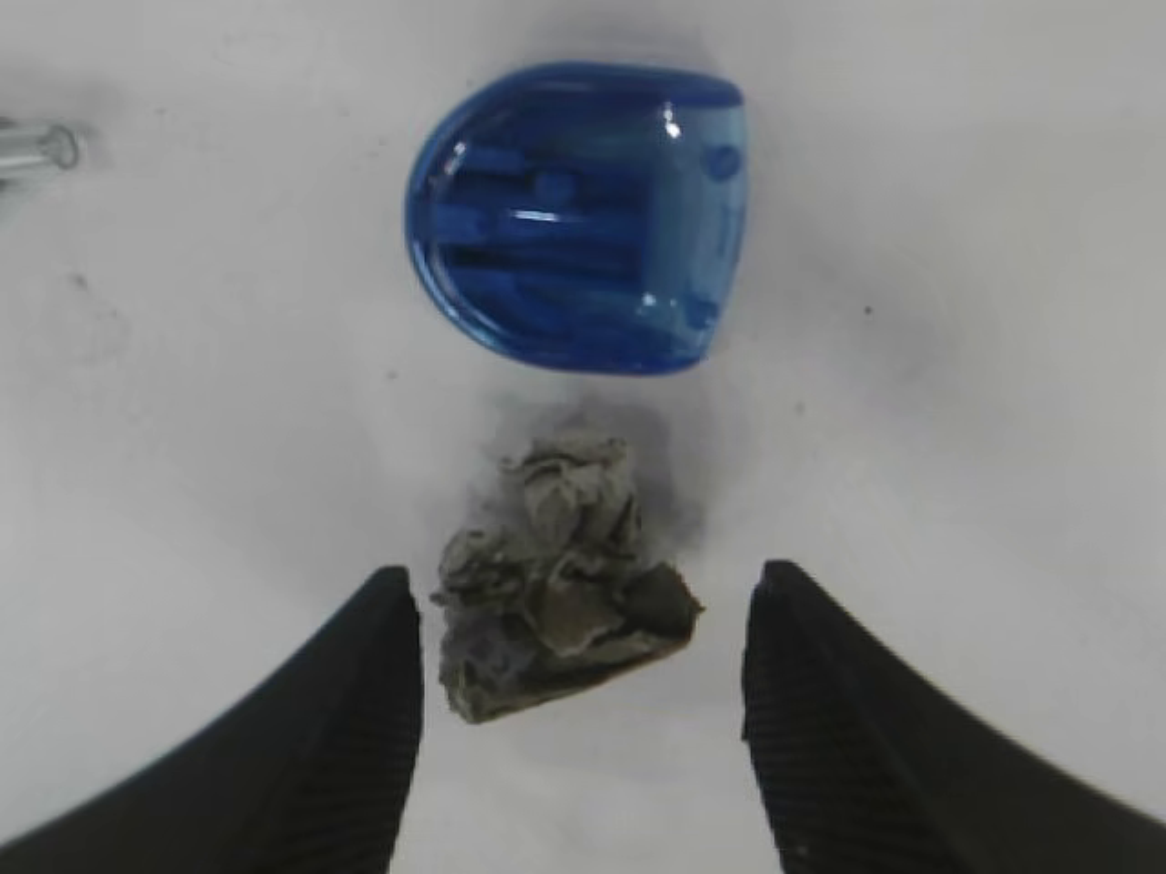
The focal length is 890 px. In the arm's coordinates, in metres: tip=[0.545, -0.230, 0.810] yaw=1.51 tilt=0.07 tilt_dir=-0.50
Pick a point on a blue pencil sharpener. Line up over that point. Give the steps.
Blue pencil sharpener: at (578, 213)
Where the gripper would land: (578, 590)
Offset right in the picture ~ -0.001 m
Offset up in the picture ~ 0.049 m
Picture right, in the arm's axes = (cos(yaw), sin(yaw)) = (cos(1.51), sin(1.51)) = (0.061, 0.998)
Picture up, in the arm's axes = (-sin(yaw), cos(yaw)) = (-0.998, 0.061)
Move = offset right * picture right + offset up * picture up = -0.001 * (0.061, 0.998) + 0.049 * (-0.998, 0.061) = (-0.049, 0.002) m
Target = tip + move = (0.545, -0.230) + (-0.049, 0.002) = (0.496, -0.228) m
Distance to move = sqrt((-0.049)**2 + 0.002**2) = 0.049 m
Already lined up (within 0.02 m)? 0.049 >= 0.02, so no
